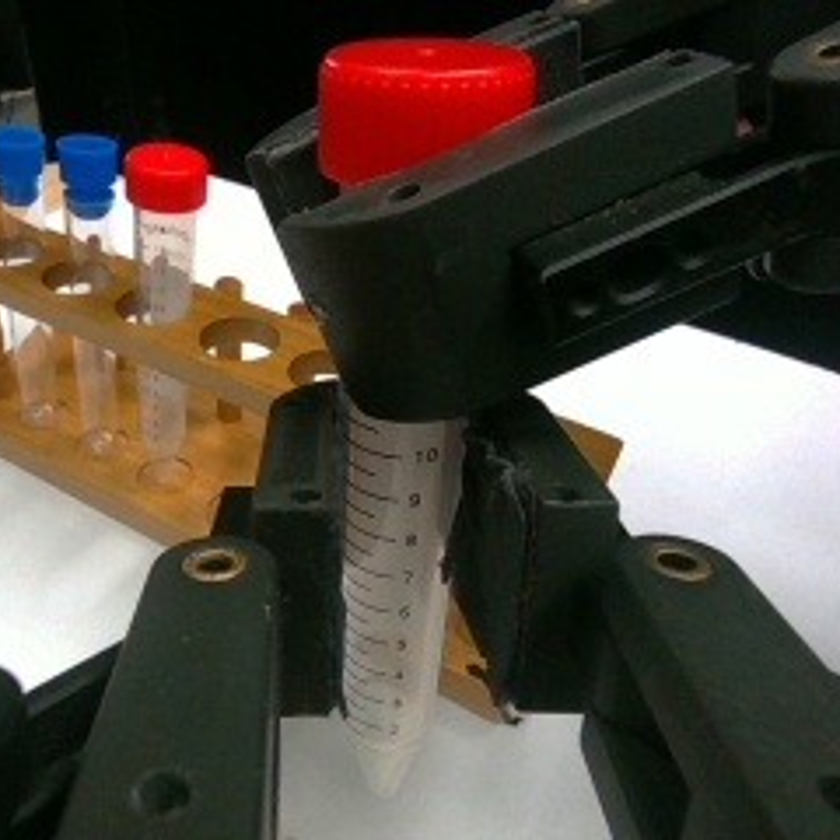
Is the right half of the image free of the red screw cap located at (166, 169)?
=> Yes
If this scene were split into depth-ordered layers for compositing, would the layer for the red-capped graduated tube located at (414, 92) sit below the layer for the red screw cap located at (166, 169)?
=> No
By the rule that equal-sized things look smaller with distance, which of two equal-sized objects at these positions would seem largest, the red screw cap located at (166, 169) or the red-capped graduated tube?
=> The red-capped graduated tube
If this image were projected onto a thin translucent screen, which side of the red-capped graduated tube would the red screw cap located at (166, 169) seem to be on, left or right, to someone standing behind the screen?
=> Right
If the goal is to get the long wooden test-tube rack located at (243, 365) farther from the photo's vertical midline, should I tap its left or right side?
=> Right
If a spotlight crossed the photo starting at the right edge, would it light the long wooden test-tube rack located at (243, 365) after or before lighting the centre?
=> After
